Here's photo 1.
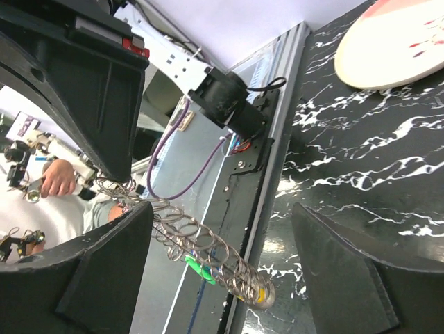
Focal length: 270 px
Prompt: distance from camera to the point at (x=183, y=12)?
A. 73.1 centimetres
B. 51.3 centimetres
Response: A

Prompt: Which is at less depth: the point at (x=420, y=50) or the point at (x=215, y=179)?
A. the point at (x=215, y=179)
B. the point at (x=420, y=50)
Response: B

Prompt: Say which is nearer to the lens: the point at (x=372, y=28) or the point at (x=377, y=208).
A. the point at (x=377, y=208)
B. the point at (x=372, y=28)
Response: A

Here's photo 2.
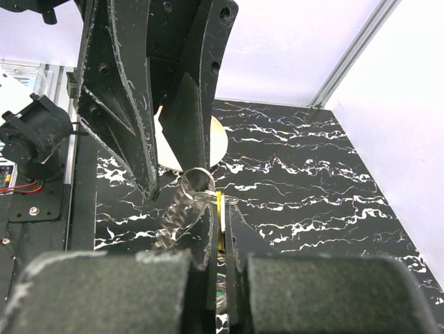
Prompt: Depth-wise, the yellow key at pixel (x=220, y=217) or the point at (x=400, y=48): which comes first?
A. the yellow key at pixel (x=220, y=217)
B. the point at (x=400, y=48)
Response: A

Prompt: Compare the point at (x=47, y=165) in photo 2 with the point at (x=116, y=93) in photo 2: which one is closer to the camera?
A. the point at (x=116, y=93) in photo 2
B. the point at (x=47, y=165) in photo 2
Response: A

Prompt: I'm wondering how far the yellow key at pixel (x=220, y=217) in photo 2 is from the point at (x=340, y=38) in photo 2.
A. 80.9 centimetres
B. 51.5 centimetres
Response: A

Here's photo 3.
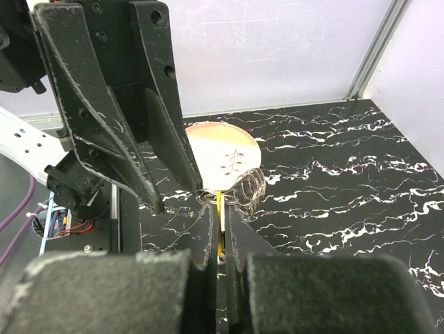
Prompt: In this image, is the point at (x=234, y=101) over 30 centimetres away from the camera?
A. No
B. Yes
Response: B

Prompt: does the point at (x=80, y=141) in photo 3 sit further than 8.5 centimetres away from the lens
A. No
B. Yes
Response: B

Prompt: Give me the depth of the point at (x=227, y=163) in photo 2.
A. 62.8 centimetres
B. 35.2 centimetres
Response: A

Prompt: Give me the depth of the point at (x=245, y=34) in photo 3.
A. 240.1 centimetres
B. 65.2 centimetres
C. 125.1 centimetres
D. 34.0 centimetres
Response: B

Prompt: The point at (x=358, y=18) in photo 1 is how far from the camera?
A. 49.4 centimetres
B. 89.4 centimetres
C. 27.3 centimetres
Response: A

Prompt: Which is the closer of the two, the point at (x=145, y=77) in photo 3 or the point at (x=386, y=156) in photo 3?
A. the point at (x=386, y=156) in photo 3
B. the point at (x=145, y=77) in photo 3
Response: B

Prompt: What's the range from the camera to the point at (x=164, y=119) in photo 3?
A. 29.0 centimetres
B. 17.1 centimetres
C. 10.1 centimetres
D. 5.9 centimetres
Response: B

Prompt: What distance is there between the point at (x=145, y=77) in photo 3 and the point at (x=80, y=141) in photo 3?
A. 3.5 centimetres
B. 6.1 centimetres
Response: B

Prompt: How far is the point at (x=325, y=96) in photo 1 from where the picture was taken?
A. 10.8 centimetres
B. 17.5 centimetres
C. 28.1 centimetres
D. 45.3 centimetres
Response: D

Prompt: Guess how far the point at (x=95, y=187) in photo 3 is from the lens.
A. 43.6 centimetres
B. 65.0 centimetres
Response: A

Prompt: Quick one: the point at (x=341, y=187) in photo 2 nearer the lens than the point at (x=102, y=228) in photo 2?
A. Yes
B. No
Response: B

